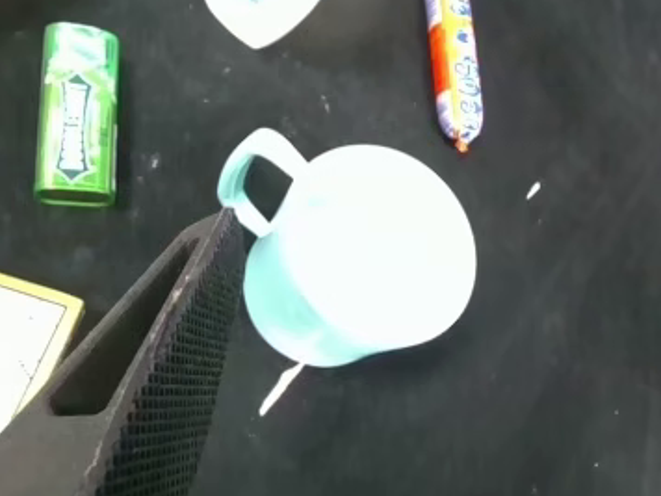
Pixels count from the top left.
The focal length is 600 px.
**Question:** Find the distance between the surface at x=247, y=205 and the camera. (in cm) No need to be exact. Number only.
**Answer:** 28

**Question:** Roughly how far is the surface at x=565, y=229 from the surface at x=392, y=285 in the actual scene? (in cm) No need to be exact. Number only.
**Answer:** 20

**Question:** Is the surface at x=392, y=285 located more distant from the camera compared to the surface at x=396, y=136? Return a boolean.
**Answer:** false

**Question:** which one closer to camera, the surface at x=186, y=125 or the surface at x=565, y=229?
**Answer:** surface at x=186, y=125

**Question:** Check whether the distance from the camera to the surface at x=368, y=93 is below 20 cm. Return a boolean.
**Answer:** false

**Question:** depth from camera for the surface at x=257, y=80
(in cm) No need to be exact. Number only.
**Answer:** 33

